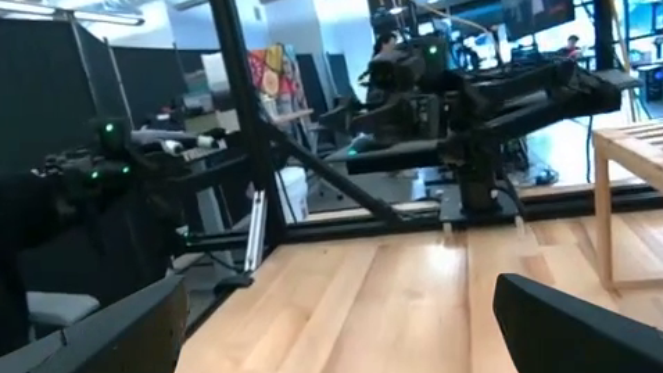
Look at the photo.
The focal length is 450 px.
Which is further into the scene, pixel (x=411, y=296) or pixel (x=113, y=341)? pixel (x=411, y=296)
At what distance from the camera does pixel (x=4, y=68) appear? approx. 191.7 centimetres
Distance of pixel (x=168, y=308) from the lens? approx. 8.9 centimetres
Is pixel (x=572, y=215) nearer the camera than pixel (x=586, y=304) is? no
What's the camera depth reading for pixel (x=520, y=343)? approx. 9.6 centimetres
